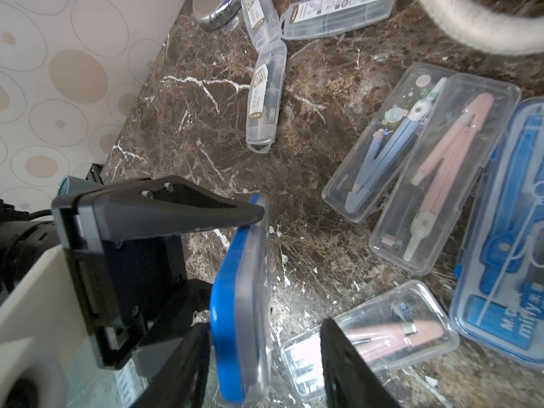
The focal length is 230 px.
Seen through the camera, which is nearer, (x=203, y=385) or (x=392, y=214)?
(x=203, y=385)

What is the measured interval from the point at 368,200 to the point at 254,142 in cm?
15.7

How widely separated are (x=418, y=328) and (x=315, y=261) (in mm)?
93

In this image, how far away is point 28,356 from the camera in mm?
74

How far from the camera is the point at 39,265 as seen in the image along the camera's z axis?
10.4cm

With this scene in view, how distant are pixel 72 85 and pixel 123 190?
57.8cm

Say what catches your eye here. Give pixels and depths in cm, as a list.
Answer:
- pink compass (446, 148): 17.9 cm

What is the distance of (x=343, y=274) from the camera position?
0.712 feet

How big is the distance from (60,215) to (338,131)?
237 millimetres

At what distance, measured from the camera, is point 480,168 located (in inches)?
6.79

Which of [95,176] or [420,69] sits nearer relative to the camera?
[420,69]

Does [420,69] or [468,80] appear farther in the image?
[420,69]

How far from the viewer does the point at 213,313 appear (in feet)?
0.25

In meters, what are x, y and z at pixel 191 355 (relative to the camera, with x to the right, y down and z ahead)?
(-0.027, 0.047, 0.075)

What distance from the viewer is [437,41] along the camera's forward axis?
8.42 inches

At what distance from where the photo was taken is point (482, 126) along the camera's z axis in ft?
0.56

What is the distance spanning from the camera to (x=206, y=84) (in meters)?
0.39

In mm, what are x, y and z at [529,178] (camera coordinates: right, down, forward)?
(168, -16, 155)
